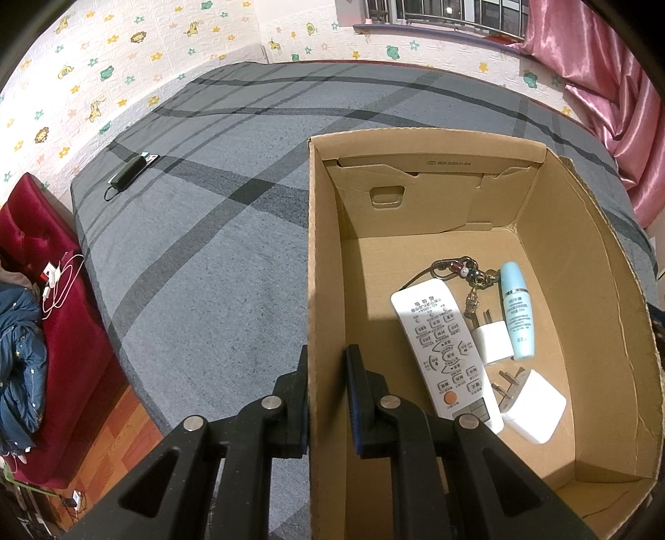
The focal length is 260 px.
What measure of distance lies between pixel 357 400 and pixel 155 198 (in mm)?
513

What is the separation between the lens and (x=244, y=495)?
4.1 centimetres

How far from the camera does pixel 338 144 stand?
164 mm

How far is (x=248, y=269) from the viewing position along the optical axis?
0.259 metres

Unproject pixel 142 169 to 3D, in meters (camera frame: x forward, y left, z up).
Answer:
(0.509, 0.508, 0.325)

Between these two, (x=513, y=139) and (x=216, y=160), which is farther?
(x=216, y=160)

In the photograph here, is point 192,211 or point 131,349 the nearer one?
point 131,349

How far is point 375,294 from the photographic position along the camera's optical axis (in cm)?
22.1

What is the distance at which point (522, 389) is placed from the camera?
134 mm

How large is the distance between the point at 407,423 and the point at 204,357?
0.670ft

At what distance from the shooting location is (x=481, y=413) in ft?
0.470

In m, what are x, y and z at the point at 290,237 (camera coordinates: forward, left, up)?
(0.275, 0.041, 0.055)

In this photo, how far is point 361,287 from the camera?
0.741 feet

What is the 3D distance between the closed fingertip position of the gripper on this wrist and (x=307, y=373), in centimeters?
4.0

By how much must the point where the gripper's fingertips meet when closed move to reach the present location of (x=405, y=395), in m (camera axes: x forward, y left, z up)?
(0.043, -0.058, -0.046)

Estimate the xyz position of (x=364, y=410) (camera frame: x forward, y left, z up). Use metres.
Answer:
(0.075, -0.012, -0.039)

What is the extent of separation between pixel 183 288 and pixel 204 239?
0.242ft

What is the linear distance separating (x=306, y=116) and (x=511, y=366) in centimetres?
58.4

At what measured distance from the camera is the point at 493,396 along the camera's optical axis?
14.7cm

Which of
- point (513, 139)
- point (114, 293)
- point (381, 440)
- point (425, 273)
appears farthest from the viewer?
point (114, 293)

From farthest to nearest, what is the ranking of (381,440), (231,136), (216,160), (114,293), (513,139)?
1. (231,136)
2. (216,160)
3. (114,293)
4. (513,139)
5. (381,440)

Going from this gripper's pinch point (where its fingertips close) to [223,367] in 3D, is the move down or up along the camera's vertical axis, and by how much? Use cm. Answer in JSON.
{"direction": "down", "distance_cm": 3.7}

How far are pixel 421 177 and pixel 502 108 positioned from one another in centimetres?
59.4

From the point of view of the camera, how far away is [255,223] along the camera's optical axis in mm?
298

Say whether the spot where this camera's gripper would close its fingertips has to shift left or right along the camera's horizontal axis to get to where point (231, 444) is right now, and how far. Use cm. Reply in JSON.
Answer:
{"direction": "left", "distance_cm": 2.6}

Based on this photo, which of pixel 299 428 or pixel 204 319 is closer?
pixel 299 428

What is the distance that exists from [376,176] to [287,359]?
16.5 centimetres
